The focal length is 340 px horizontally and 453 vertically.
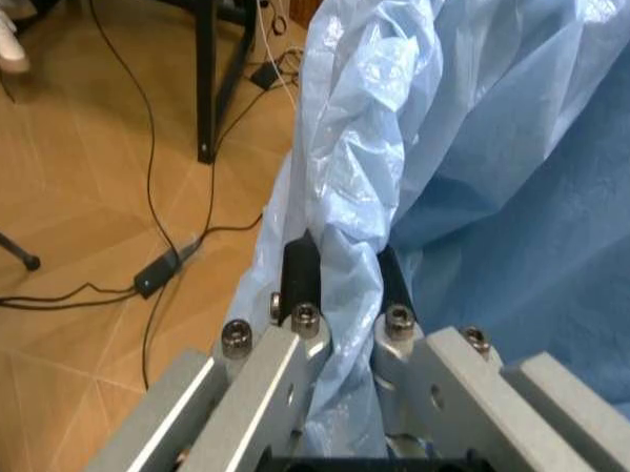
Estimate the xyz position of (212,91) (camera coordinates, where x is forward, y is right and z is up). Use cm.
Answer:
(108.8, -32.9, 35.0)

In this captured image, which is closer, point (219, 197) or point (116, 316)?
point (116, 316)

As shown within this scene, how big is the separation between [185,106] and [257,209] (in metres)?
0.509

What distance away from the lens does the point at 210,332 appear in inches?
35.90

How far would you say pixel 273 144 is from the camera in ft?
4.487

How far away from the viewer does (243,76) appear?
157.5 cm

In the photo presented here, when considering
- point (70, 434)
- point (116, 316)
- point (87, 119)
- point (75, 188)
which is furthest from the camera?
point (87, 119)

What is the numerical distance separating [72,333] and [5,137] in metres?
0.656

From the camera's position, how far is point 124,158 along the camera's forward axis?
1159mm

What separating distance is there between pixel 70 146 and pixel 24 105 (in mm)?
243

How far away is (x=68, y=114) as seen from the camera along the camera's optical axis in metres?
1.210

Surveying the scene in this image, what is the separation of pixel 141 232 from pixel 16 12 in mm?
861

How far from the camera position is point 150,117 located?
4.132 feet

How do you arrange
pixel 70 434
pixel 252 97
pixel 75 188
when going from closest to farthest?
pixel 70 434 < pixel 75 188 < pixel 252 97

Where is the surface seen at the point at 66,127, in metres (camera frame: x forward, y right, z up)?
(1.172, -0.881, 0.288)

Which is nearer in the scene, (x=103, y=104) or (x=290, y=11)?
(x=103, y=104)

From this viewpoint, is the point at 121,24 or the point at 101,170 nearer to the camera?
the point at 101,170

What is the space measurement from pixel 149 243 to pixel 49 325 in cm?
28.9

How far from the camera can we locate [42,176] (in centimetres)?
104.6

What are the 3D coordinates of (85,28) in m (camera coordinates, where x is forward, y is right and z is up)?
(1.506, -1.046, 0.709)

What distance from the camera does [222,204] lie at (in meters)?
1.148

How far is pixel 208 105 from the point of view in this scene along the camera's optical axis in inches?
42.75

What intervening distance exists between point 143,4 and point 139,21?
0.149 meters
